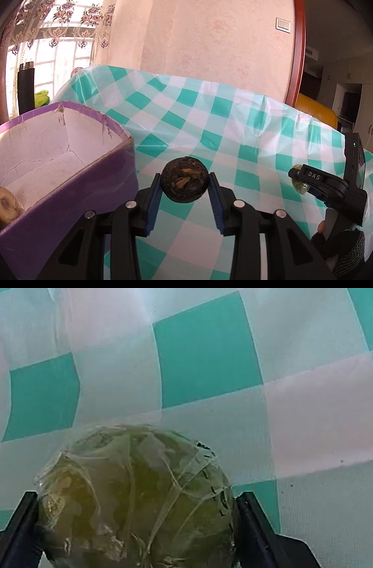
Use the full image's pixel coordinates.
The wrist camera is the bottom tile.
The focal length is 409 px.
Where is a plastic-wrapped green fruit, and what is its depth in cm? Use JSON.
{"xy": [136, 525], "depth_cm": 9.4}
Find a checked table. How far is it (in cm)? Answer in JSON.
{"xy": [369, 333], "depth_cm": 17.6}
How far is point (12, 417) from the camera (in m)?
0.274
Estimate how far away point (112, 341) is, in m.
0.253
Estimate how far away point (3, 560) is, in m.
0.081
